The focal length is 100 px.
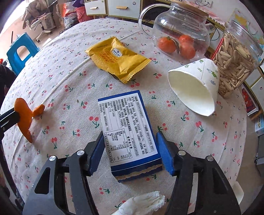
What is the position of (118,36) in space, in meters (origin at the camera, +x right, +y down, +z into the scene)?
(-0.035, -0.181, 0.212)

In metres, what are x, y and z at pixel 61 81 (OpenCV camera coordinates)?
(-0.134, -0.051, 0.154)

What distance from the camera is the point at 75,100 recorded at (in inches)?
5.60

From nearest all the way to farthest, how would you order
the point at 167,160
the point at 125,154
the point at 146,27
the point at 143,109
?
the point at 167,160 → the point at 125,154 → the point at 143,109 → the point at 146,27

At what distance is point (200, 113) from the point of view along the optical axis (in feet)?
0.407

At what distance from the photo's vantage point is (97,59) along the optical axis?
6.19 inches

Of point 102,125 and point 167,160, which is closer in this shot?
point 167,160

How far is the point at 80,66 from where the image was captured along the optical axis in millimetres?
168

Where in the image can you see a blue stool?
(19,53)

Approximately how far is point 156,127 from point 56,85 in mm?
189

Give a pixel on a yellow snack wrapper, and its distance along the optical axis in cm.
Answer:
(117, 58), 16.9 cm

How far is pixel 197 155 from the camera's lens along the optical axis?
11.0cm

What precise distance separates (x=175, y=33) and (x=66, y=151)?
27.4cm

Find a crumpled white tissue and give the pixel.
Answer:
(143, 204)

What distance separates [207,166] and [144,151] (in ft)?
0.213

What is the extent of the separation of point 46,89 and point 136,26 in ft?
0.984

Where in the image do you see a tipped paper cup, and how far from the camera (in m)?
(196, 86), 0.106 m

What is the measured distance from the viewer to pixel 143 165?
0.093 meters

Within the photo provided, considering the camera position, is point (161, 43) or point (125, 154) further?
point (161, 43)

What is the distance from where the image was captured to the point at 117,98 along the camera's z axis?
0.127 m

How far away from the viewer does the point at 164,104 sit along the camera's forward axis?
0.142 meters
